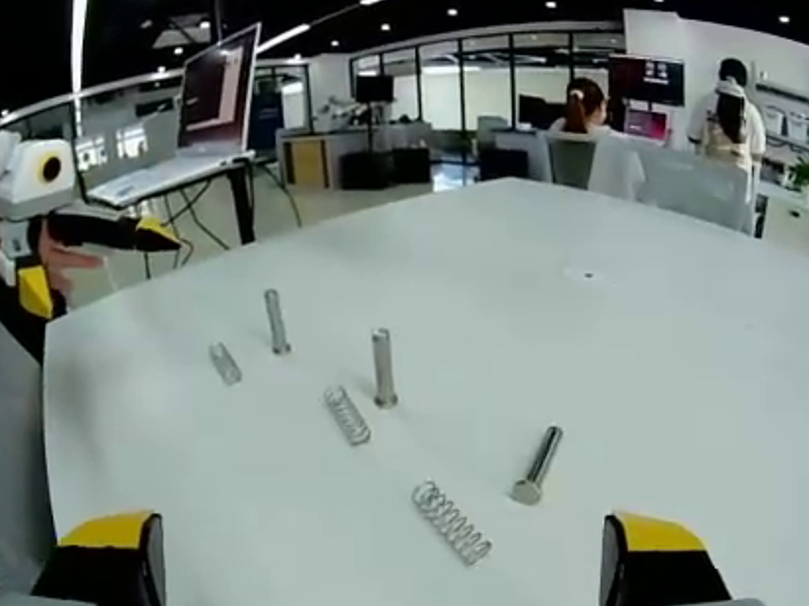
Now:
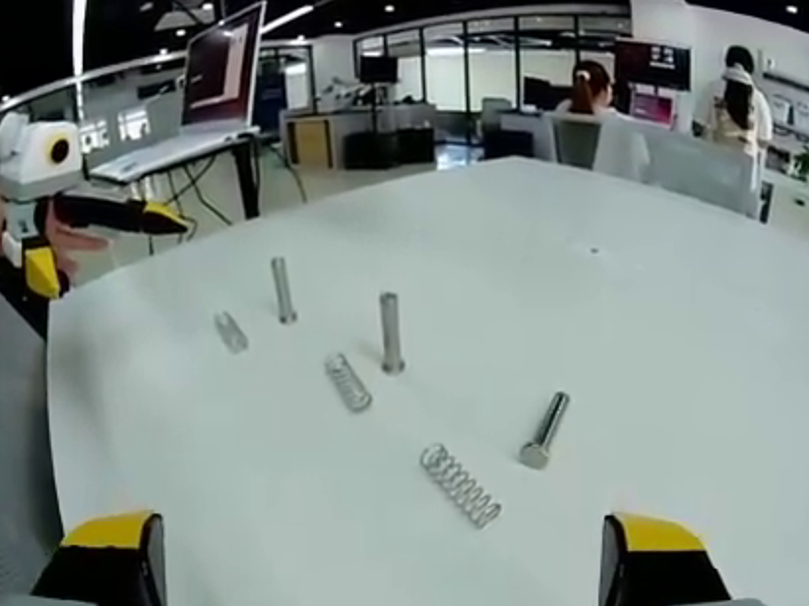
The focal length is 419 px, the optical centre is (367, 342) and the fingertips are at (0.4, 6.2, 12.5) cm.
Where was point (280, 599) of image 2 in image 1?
out of view
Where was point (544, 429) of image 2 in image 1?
[536, 465]
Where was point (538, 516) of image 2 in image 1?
[529, 552]
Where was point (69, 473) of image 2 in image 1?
[65, 498]
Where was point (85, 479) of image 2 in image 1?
[81, 502]
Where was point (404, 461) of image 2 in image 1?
[397, 498]
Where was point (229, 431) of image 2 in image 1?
[225, 464]
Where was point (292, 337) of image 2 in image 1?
[286, 369]
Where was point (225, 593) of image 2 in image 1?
out of view
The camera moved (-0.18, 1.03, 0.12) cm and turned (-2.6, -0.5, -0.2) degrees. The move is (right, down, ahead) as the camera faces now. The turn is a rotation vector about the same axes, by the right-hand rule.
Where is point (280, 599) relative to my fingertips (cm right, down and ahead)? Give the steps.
Same point in image 1: out of view, so can't triangulate
Estimated depth ≈ 15.8 cm
Right of the camera ≈ -3.9 cm
Down from the camera ≈ 11.5 cm
From the fingertips = (right, down, depth) - fingertips = (-3.9, 11.5, 15.8) - (0.4, 6.2, 12.5) = (-4.3, 5.3, 3.3) cm
If I closed now, would that point be between the fingertips? no
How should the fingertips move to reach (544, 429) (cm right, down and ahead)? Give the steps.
Same point in image 1: (536, 465)
Lens distortion: too large to triangulate
Estimated depth ≈ 22.1 cm
Right of the camera ≈ 10.1 cm
Down from the camera ≈ 5.0 cm
From the fingertips = (right, down, depth) - fingertips = (10.1, 5.0, 22.1) - (0.4, 6.2, 12.5) = (9.7, -1.2, 9.6) cm
If I closed now, would that point be between the fingertips? no
